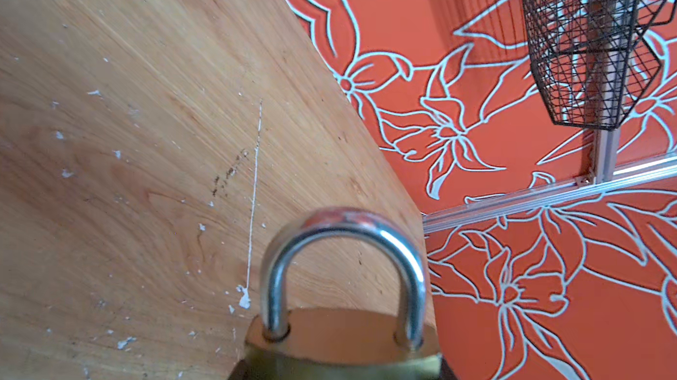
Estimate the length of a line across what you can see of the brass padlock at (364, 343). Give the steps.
Real size ≈ 4.7 cm
Endpoints: (248, 331), (440, 352)
Apparent size = √((440 − 248)² + (352 − 331)²) = 193 px
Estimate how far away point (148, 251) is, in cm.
18.1
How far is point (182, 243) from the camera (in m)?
0.20
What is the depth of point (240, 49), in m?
0.31
